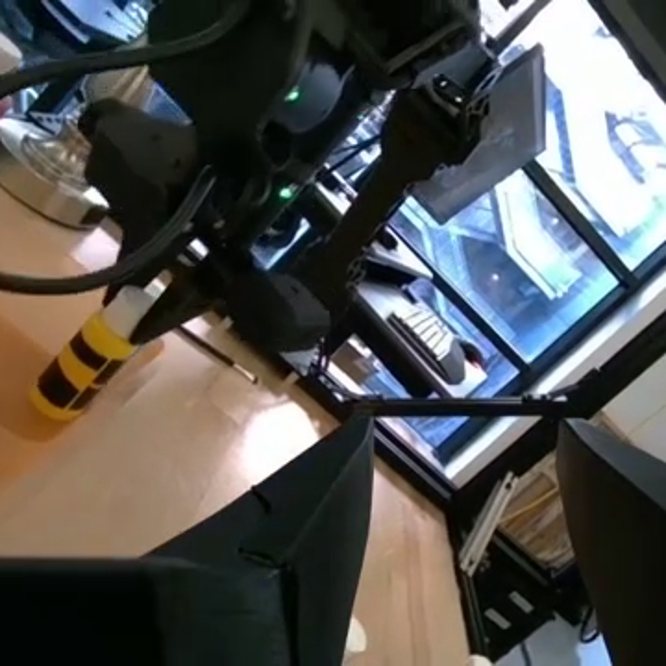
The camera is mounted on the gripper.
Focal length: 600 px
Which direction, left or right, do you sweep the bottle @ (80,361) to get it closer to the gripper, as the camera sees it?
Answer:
right
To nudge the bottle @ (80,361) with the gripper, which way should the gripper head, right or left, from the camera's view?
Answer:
left
